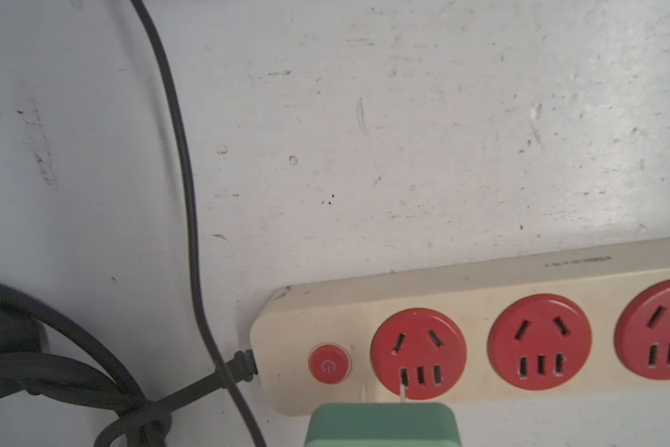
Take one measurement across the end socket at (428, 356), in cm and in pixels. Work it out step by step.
Actual size ≈ 3.6 cm
Edges: (372, 338), (464, 368)
Size in the image = sqrt((464 - 372)^2 + (368 - 338)^2) = 97 px
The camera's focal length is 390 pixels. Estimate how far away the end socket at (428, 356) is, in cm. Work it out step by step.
Distance from the camera = focal length * actual size / size in the image = 390 * 3.6 / 97 = 14.5 cm
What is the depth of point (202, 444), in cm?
21.9
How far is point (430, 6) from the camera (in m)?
0.14
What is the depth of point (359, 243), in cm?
17.0
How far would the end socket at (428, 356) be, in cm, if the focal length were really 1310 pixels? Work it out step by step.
Distance from the camera = focal length * actual size / size in the image = 1310 * 3.6 / 97 = 48.6 cm
